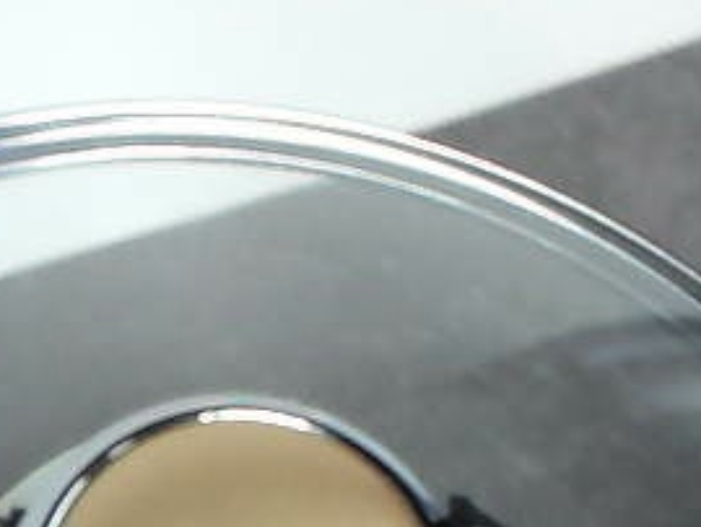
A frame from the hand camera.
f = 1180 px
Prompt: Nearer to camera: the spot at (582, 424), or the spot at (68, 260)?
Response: the spot at (582, 424)

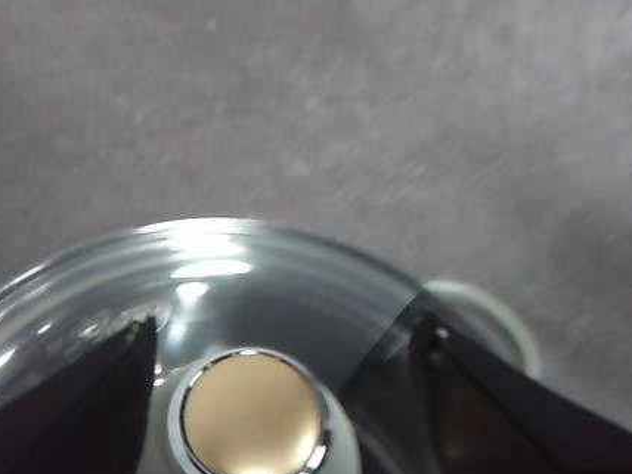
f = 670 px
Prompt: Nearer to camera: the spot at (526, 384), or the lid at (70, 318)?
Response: the spot at (526, 384)

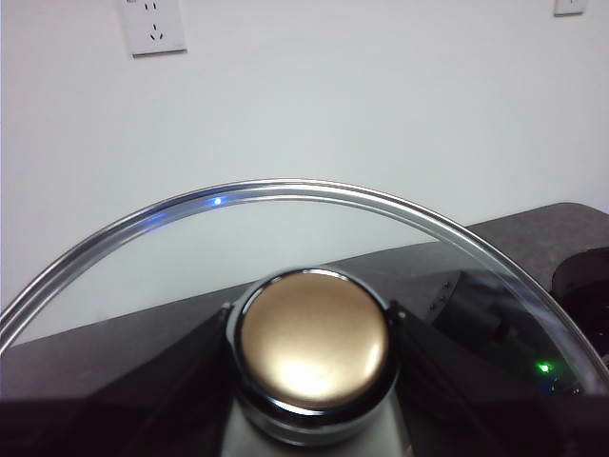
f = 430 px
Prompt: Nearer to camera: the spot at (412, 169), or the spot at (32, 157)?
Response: the spot at (32, 157)

